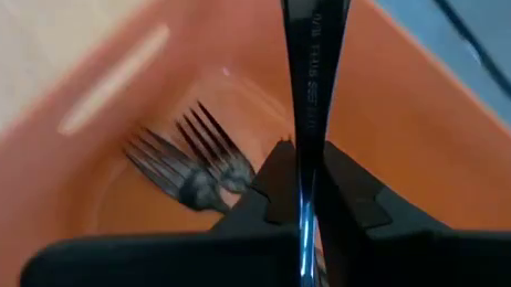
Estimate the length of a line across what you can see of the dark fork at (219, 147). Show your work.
Physical size ≈ 2.6 cm
Endpoints: (200, 163), (231, 139)
Size in the image = sqrt((231 - 200)^2 + (163 - 139)^2) = 39 px
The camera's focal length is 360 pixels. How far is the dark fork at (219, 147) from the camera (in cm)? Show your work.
Depth = focal length * physical size / size in the image = 360 * 2.6 / 39 = 24.0 cm
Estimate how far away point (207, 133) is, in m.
0.242
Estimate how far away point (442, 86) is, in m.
0.202
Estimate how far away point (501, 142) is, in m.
0.207
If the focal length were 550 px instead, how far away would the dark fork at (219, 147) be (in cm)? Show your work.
Depth = focal length * physical size / size in the image = 550 * 2.6 / 39 = 36.7 cm
